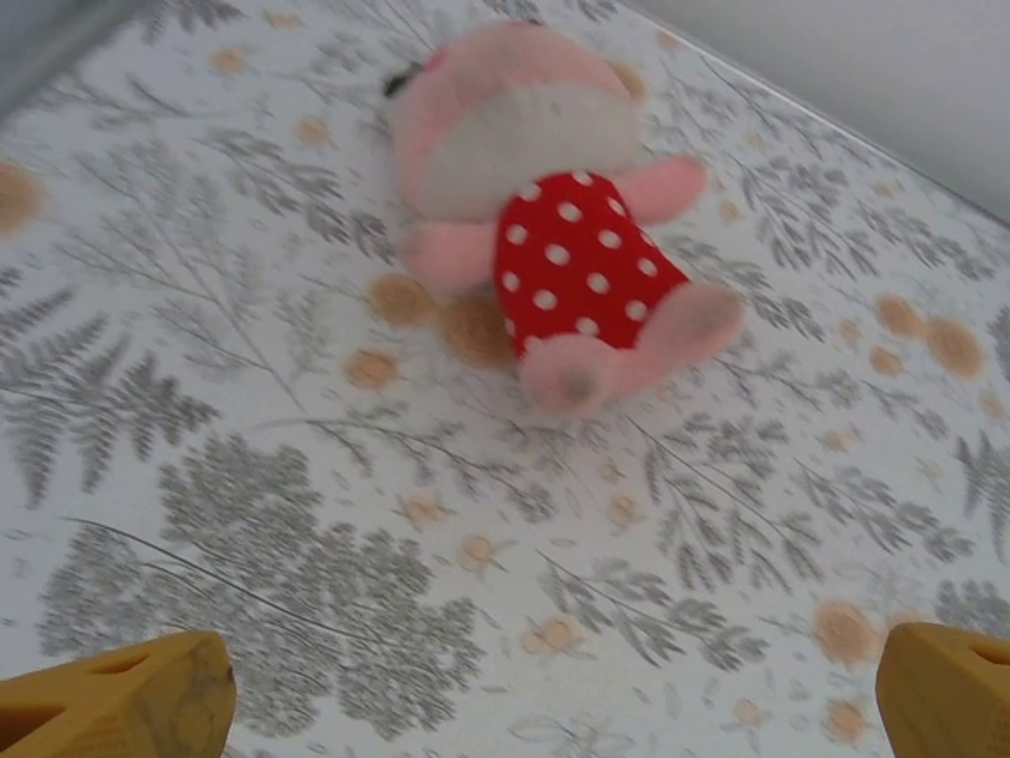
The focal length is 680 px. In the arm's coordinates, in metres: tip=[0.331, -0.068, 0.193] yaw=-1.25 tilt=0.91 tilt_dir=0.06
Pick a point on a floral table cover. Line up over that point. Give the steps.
Floral table cover: pixel (267, 449)
Where the gripper would land: (406, 698)
Error right in the image: about -0.063 m
Error up in the image: about 0.095 m
Image right, in the arm's axes = (cos(yaw), sin(yaw)) = (cos(-1.25), sin(-1.25)) = (0.315, -0.949)
Image up, in the arm's axes = (-sin(yaw), cos(yaw)) = (0.949, 0.315)
Move = error right * image right + error up * image up = -0.063 * (0.315, -0.949) + 0.095 * (0.949, 0.315) = (0.070, 0.090) m
Goal = tip + move = (0.331, -0.068) + (0.070, 0.090) = (0.401, 0.022) m
Length of the move = sqrt(0.070^2 + 0.090^2) = 0.114 m
Lined up before the move (within 0.02 m)? 0.114 >= 0.02, so no
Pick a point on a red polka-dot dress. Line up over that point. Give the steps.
Red polka-dot dress: pixel (579, 269)
Where the gripper would land: (406, 698)
Error right in the image: about 0.051 m
Error up in the image: about 0.161 m
Image right, in the arm's axes = (cos(yaw), sin(yaw)) = (cos(-1.25), sin(-1.25)) = (0.315, -0.949)
Image up, in the arm's axes = (-sin(yaw), cos(yaw)) = (0.949, 0.315)
Move = error right * image right + error up * image up = 0.051 * (0.315, -0.949) + 0.161 * (0.949, 0.315) = (0.169, 0.002) m
Goal = tip + move = (0.331, -0.068) + (0.169, 0.002) = (0.500, -0.066) m
Length of the move = sqrt(0.169^2 + 0.002^2) = 0.169 m
Lined up before the move (within 0.02 m)? 0.169 >= 0.02, so no
